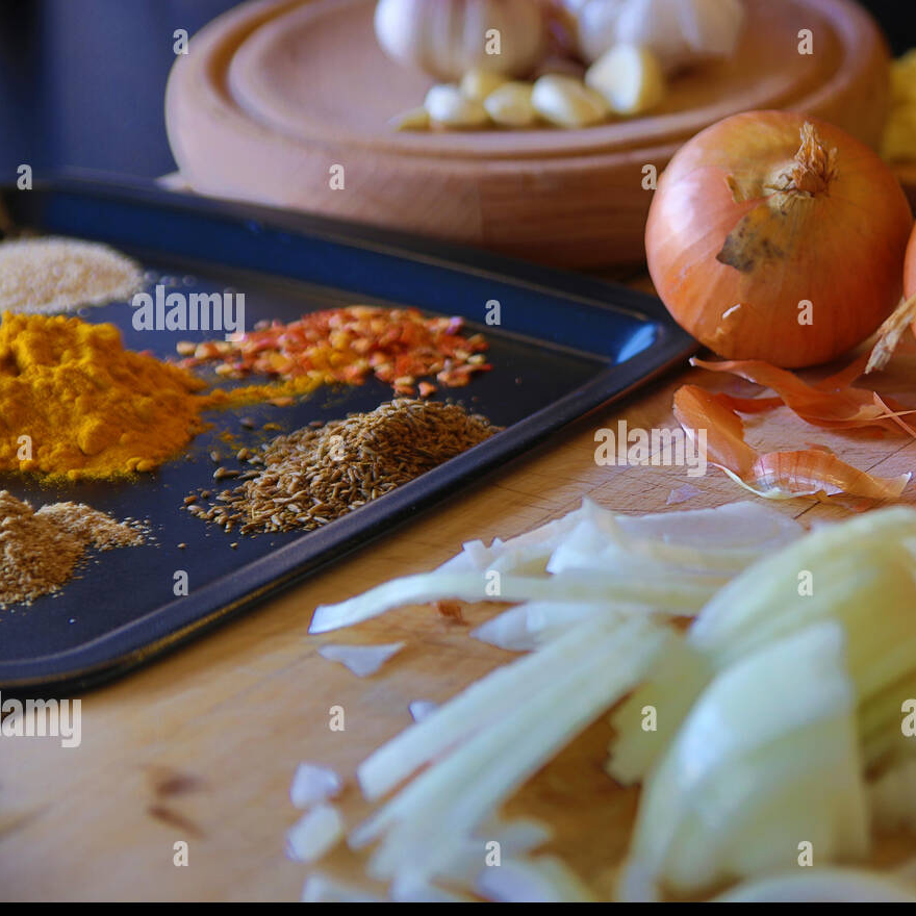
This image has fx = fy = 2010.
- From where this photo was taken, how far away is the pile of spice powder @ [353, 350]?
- 21.0 in
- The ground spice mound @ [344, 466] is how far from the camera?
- 18.2 in
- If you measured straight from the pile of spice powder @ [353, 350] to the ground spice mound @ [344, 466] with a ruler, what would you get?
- 3.1 in
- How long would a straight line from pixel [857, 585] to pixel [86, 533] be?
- 7.2 in
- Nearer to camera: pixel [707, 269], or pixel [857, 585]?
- pixel [857, 585]
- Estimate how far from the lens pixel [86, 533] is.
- 17.6 in
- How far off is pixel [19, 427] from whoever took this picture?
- 19.0 in
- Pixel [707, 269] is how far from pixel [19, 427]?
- 6.7 in
